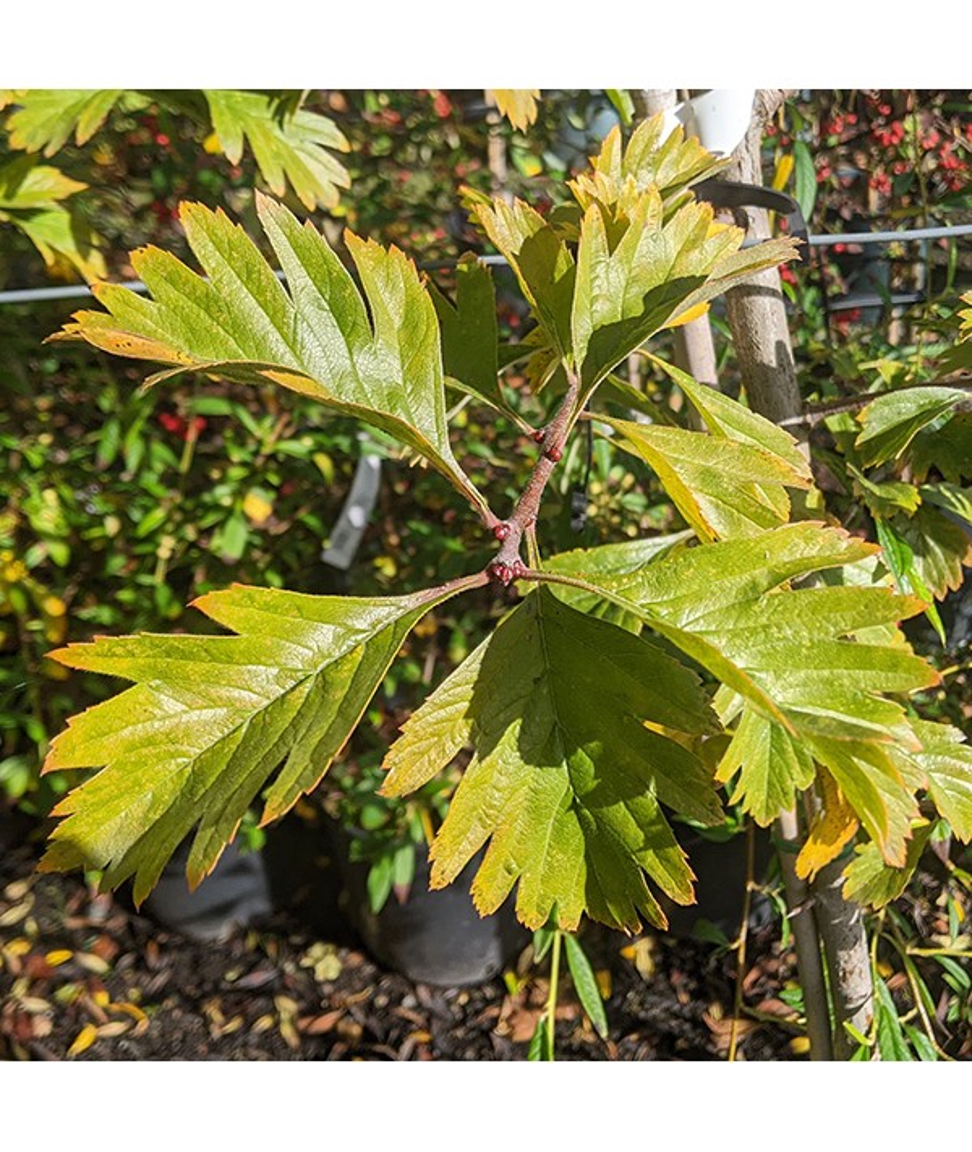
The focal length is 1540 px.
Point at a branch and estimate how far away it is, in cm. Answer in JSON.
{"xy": [533, 488], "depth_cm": 30.7}
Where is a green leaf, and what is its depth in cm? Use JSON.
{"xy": [217, 723], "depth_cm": 29.1}
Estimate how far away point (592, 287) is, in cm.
31.8
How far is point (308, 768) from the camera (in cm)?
27.8
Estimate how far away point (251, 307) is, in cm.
30.2
